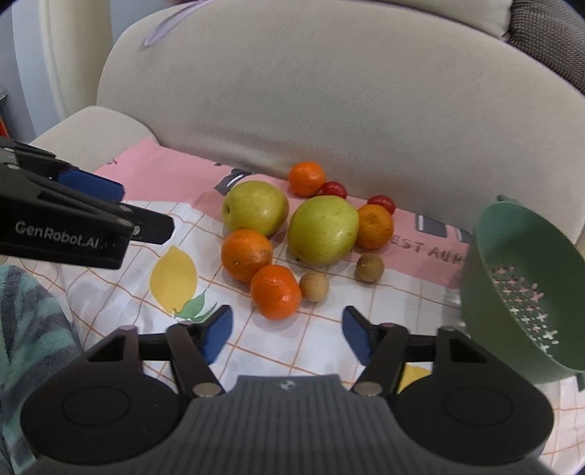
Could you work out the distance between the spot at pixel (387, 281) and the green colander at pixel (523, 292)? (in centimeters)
19.2 centimeters.

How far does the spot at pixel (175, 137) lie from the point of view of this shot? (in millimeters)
420 millimeters.

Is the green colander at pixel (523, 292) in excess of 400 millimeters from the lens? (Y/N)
N.

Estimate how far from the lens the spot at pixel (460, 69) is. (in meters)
0.226 meters.

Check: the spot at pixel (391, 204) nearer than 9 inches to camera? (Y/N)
N.

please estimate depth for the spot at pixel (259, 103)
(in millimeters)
338 millimeters.

